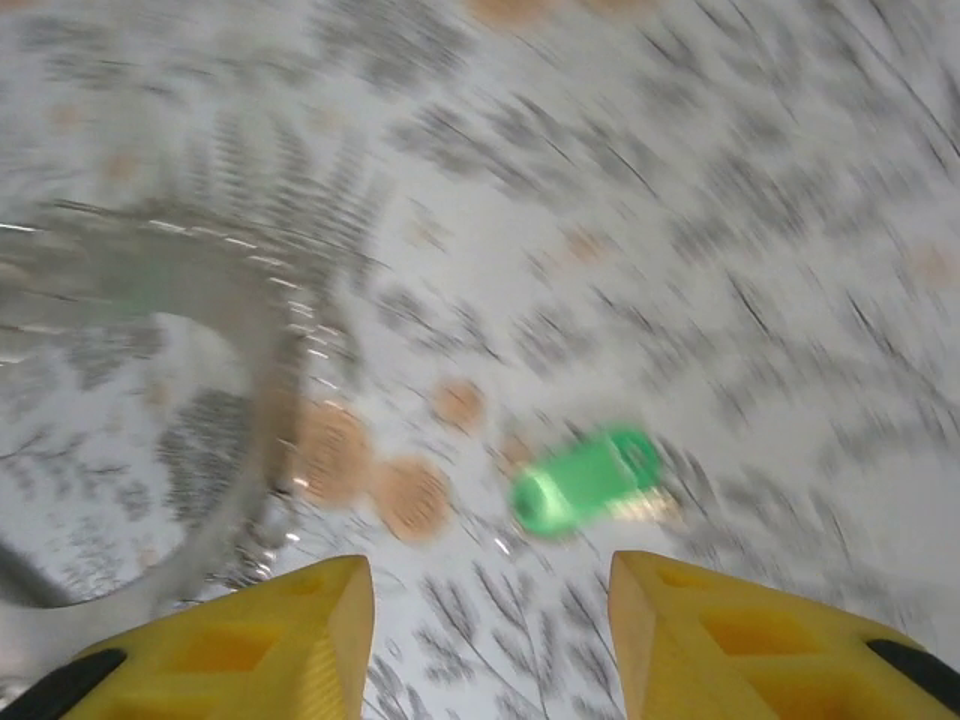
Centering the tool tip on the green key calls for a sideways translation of 3.1 cm to the right.
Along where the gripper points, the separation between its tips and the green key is 8.1 cm.
